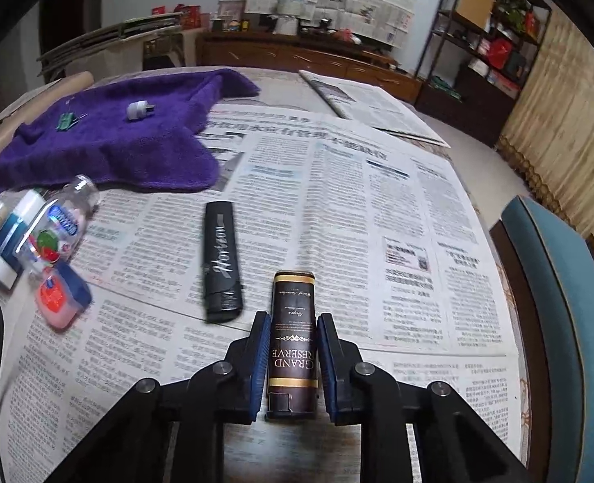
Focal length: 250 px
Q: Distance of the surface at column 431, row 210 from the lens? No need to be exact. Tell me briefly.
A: Its depth is about 22 cm.
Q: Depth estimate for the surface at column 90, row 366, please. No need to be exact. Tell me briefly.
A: The depth is 9 cm.
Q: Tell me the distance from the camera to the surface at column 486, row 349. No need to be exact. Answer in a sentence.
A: The camera is 13 cm from the surface at column 486, row 349.
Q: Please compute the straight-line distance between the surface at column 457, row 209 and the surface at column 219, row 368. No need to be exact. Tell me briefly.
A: That's roughly 26 cm.
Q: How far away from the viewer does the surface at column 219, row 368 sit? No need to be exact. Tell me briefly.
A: It's roughly 7 cm from the lens.
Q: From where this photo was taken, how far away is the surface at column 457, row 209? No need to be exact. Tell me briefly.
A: Approximately 23 cm.
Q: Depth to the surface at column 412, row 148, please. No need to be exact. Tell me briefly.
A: The depth is 30 cm.
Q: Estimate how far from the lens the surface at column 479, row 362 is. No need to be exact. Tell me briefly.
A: Maybe 13 cm.
